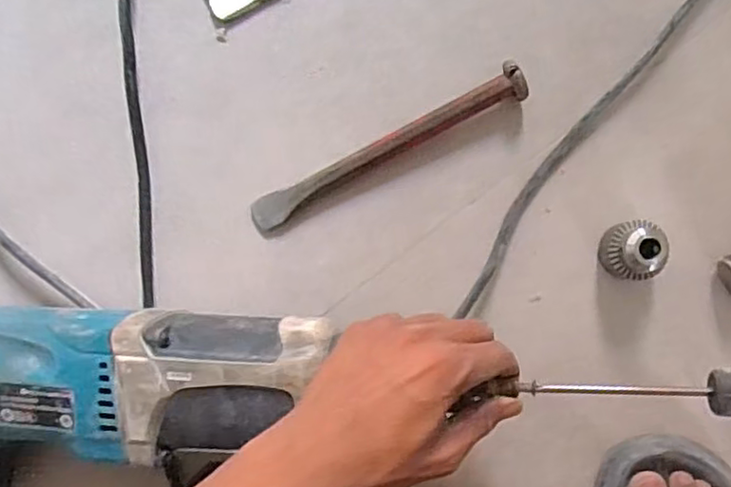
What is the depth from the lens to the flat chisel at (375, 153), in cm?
43.3
